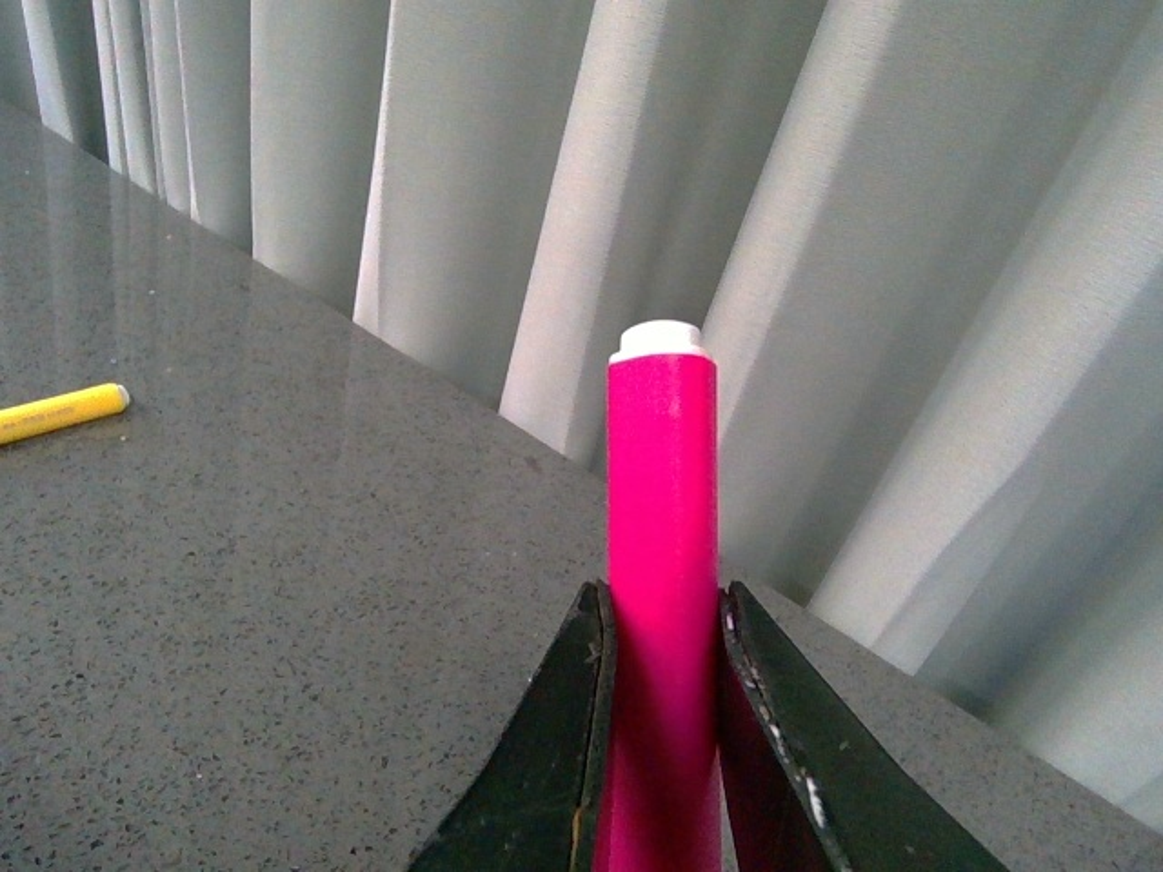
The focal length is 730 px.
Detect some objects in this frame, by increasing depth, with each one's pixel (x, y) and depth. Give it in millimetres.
1. white curtain: [916, 246], 351 mm
2. yellow crayon: [48, 415], 371 mm

